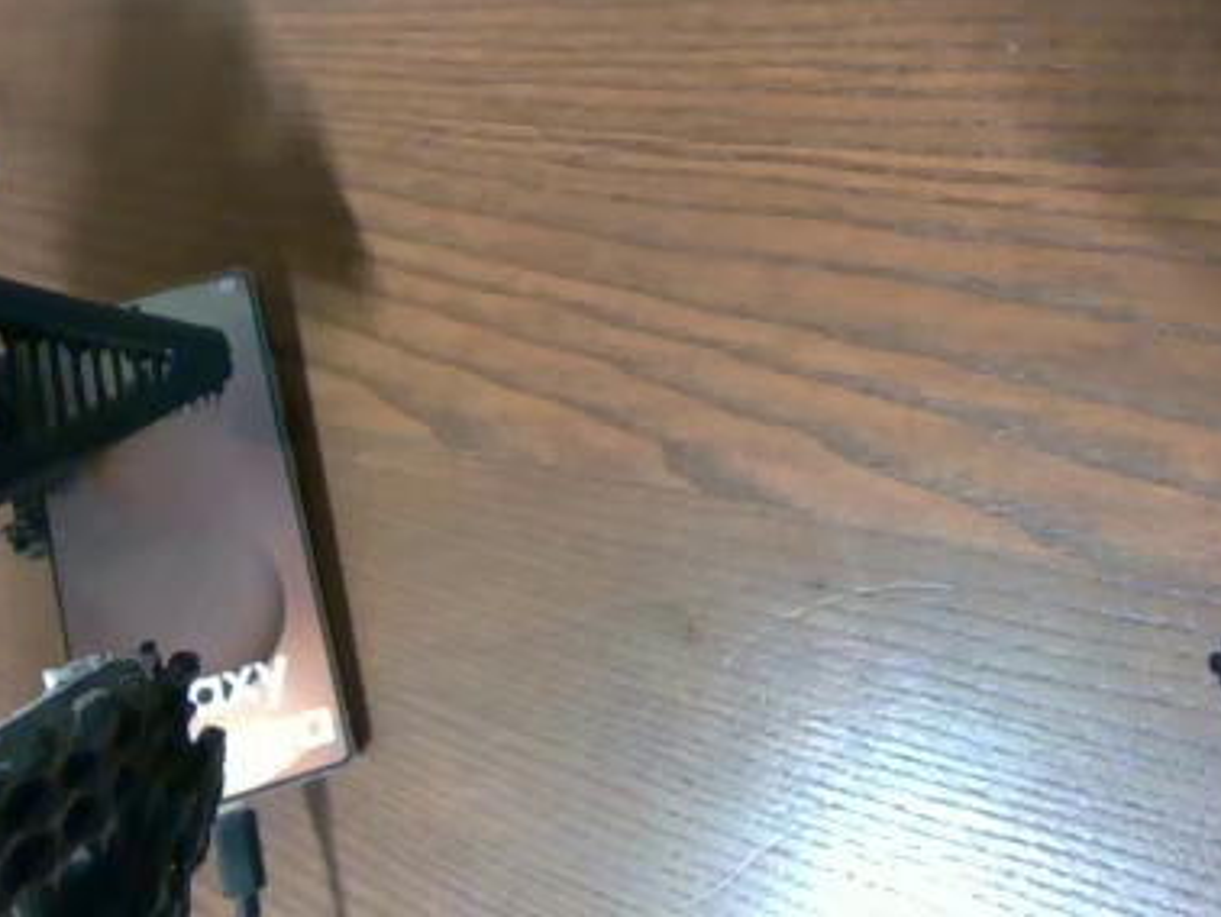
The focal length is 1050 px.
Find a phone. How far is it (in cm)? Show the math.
Pixel: (182, 550)
Edges: (57, 572), (303, 519)
Span in the image = √((303 − 57)² + (572 − 519)²) = 252 px
Physical span ≈ 8.1 cm
Depth = focal length × physical span / span in the image = 1050 × 8.1 / 252 = 33.8 cm
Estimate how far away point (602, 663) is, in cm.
28.2
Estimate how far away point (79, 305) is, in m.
0.27
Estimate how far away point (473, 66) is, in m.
0.33
